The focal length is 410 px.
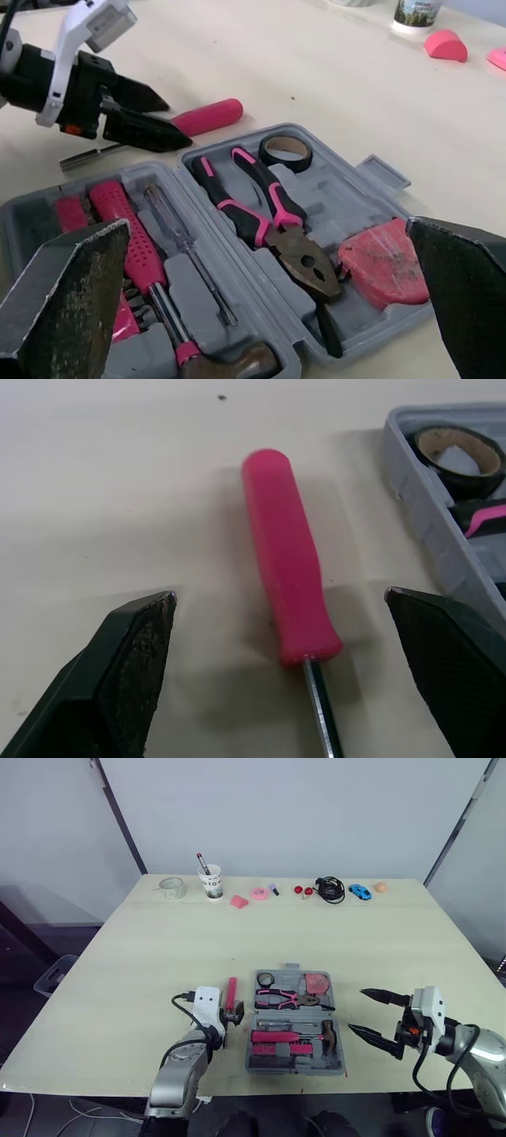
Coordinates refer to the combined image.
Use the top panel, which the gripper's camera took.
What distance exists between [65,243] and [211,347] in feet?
0.49

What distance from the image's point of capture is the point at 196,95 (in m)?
0.43

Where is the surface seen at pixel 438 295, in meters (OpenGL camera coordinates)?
(0.040, -0.023, -0.090)

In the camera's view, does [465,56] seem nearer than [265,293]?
No

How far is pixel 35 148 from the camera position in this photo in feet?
1.14

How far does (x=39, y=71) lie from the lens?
0.29 m

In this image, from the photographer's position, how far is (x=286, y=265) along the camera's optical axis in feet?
0.80

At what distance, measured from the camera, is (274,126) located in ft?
1.17

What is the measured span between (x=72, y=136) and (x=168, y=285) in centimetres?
20.3

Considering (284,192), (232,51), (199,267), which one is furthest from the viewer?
(232,51)

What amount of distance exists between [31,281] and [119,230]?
0.105 feet

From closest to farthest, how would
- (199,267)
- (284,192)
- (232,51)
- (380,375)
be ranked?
1. (380,375)
2. (199,267)
3. (284,192)
4. (232,51)

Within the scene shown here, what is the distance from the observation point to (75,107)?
1.028ft

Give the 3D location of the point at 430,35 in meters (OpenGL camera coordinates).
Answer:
(0.257, 0.226, -0.617)

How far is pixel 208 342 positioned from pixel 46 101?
215mm

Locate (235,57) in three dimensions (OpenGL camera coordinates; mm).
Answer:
(-23, 164, -515)

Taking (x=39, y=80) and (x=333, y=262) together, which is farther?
(x=39, y=80)

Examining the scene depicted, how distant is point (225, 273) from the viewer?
0.24 meters

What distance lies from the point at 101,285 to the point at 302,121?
346 mm

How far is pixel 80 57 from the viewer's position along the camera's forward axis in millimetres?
312

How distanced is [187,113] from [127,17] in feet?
0.32

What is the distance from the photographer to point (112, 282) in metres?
0.09

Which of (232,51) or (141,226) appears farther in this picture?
(232,51)
